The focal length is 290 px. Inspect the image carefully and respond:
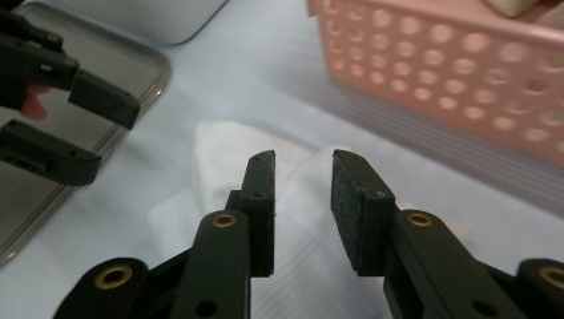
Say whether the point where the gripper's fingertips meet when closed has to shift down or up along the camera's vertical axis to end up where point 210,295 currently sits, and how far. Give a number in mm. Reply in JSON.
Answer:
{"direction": "down", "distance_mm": 17}

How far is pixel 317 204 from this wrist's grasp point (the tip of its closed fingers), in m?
0.05

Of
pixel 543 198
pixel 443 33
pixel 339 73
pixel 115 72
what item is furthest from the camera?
pixel 115 72

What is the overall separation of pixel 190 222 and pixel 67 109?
0.19m

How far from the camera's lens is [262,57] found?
25.2 centimetres

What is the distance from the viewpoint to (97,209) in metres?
0.22

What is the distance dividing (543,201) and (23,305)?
0.33 metres

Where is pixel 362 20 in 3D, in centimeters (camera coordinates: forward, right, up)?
(15.6, 4.4, 7.5)

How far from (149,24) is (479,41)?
10.15 inches

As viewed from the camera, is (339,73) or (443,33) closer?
(443,33)

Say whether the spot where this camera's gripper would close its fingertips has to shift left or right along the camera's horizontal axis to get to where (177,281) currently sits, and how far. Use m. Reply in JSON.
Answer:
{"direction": "left", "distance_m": 0.031}

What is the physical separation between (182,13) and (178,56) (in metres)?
0.04

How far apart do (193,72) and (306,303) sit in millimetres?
214

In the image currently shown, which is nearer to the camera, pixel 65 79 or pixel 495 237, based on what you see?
pixel 495 237

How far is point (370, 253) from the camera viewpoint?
0.245 feet

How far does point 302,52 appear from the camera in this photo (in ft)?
0.80

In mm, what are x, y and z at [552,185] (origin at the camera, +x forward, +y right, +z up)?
(158, 150, -14)

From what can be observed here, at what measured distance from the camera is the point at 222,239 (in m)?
0.06

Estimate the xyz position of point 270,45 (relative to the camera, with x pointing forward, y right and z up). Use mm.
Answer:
(257, -9, 101)

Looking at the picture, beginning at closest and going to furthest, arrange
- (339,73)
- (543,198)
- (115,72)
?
(543,198), (339,73), (115,72)

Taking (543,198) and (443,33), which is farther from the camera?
(543,198)

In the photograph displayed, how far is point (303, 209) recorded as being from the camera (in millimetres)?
154

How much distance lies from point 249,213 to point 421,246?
0.131ft

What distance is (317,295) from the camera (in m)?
0.14

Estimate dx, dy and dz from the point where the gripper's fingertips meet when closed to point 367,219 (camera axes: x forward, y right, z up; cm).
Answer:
(-3.9, 1.3, -0.9)

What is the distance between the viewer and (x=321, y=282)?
0.14 meters

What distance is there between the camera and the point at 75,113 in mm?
270
